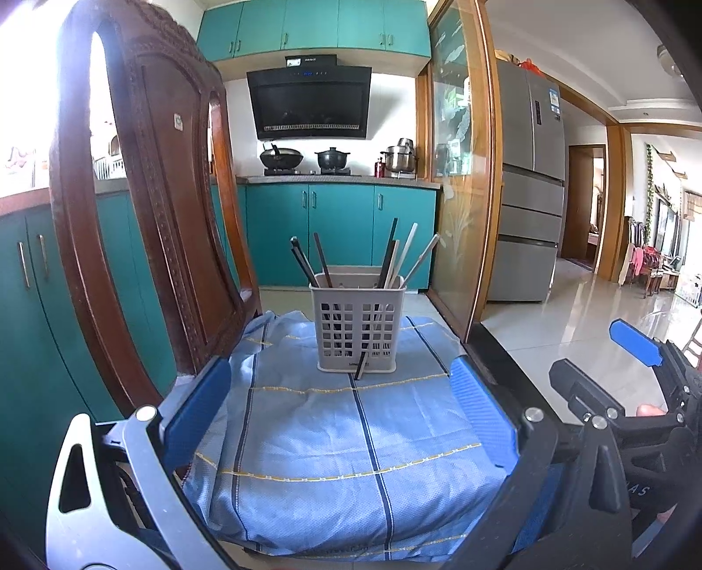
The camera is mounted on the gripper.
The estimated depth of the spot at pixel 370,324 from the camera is 409 millimetres.
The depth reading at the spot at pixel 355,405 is 366 millimetres.
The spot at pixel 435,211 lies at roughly 1690 millimetres from the camera.
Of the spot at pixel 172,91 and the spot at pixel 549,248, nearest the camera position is the spot at pixel 172,91.
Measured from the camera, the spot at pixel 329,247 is 1774 millimetres away.
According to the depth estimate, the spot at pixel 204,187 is 363 millimetres from the camera.
